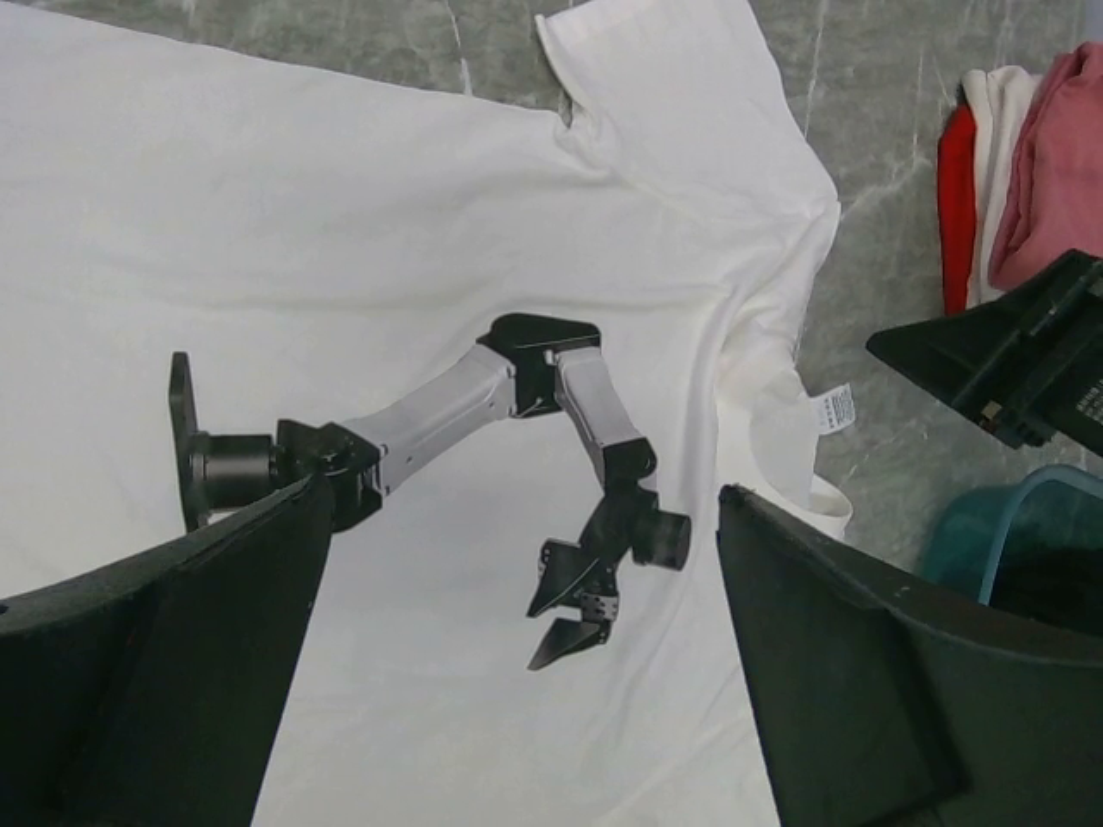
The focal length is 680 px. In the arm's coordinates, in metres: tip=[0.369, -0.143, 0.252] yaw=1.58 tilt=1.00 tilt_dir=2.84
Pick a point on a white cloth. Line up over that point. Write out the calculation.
White cloth: pixel (304, 228)
Going straight down, the gripper lands at: (350, 467)
Gap right in the image ≈ -0.028 m
Gap up in the image ≈ 0.125 m
Image right, in the arm's axes = (cos(yaw), sin(yaw)) = (cos(1.58), sin(1.58)) = (-0.009, 1.000)
Image up, in the arm's axes = (-sin(yaw), cos(yaw)) = (-1.000, -0.009)
Move = gap right * image right + gap up * image up = -0.028 * (-0.009, 1.000) + 0.125 * (-1.000, -0.009) = (-0.125, -0.029) m
New position = tip + move = (0.369, -0.143) + (-0.125, -0.029) = (0.244, -0.172) m
Distance to move = sqrt((-0.125)^2 + (-0.029)^2) = 0.128 m
Lined up before moving (within 0.02 m)? 0.128 >= 0.02, so no
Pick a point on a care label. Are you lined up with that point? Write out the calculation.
Care label: pixel (833, 409)
Going straight down, the gripper lands at: (350, 467)
Gap right in the image ≈ 0.354 m
Gap up in the image ≈ 0.046 m
Image right, in the arm's axes = (cos(yaw), sin(yaw)) = (cos(1.58), sin(1.58)) = (-0.009, 1.000)
Image up, in the arm's axes = (-sin(yaw), cos(yaw)) = (-1.000, -0.009)
Move = gap right * image right + gap up * image up = 0.354 * (-0.009, 1.000) + 0.046 * (-1.000, -0.009) = (-0.049, 0.354) m
New position = tip + move = (0.369, -0.143) + (-0.049, 0.354) = (0.320, 0.211) m
Distance to move = sqrt((-0.049)^2 + 0.354^2) = 0.357 m
Lined up (within 0.02 m)? 0.357 >= 0.02, so no
